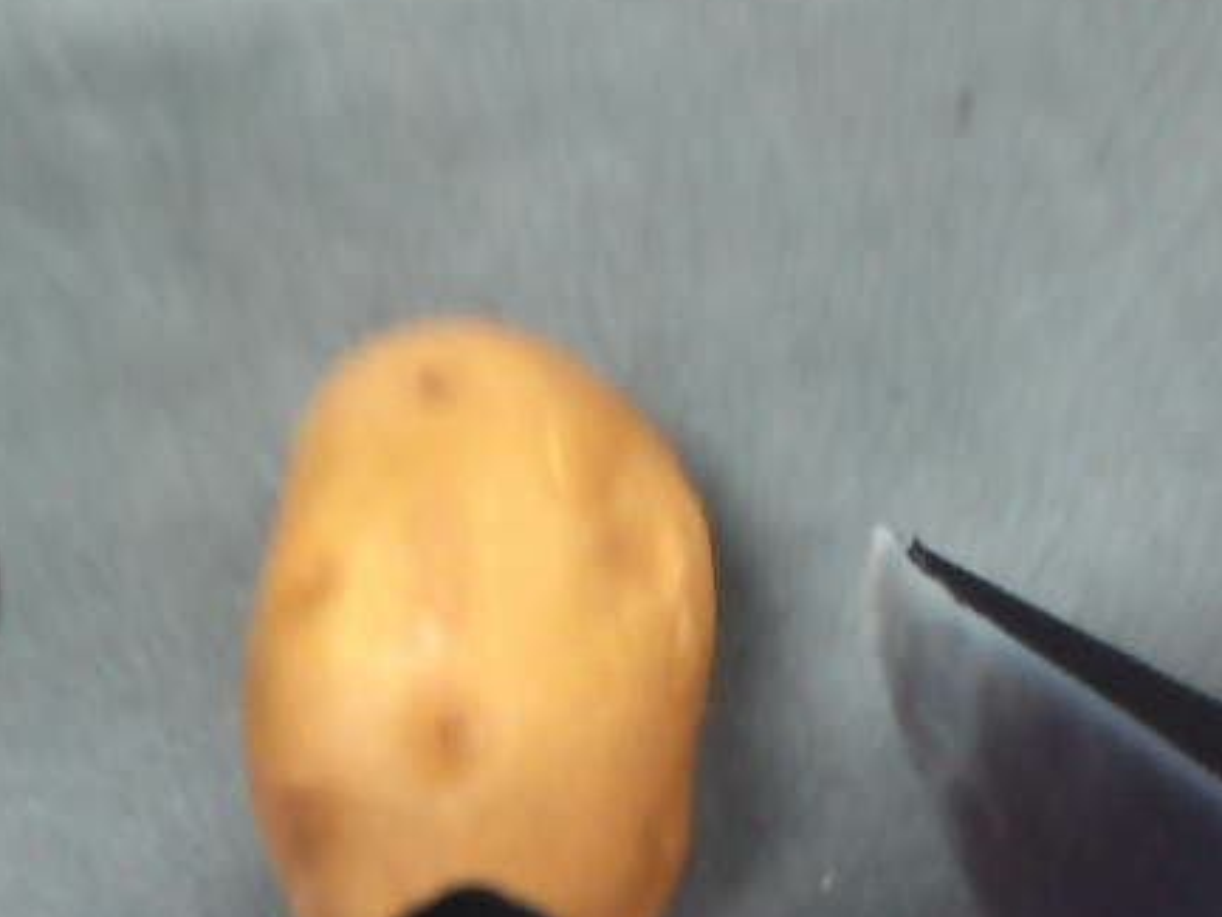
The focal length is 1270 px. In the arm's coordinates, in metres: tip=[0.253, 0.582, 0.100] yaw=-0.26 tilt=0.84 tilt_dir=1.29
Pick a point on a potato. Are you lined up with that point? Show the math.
Potato: at (481, 644)
Spot straight below the gripper: (448, 609)
Gap right in the picture ≈ 0.004 m
Gap up in the picture ≈ -0.004 m
Picture right, in the arm's axes = (cos(yaw), sin(yaw)) = (cos(-0.26), sin(-0.26)) = (0.966, -0.257)
Picture up, in the arm's axes = (-sin(yaw), cos(yaw)) = (0.257, 0.966)
Move = gap right * picture right + gap up * picture up = 0.004 * (0.966, -0.257) + (-0.004) * (0.257, 0.966) = (0.003, -0.005) m
New position = tip + move = (0.253, 0.582) + (0.003, -0.005) = (0.256, 0.577) m
Length of the move = sqrt(0.003^2 + (-0.005)^2) = 0.006 m
Lined up (within 0.02 m)? 0.006 < 0.02, so yes
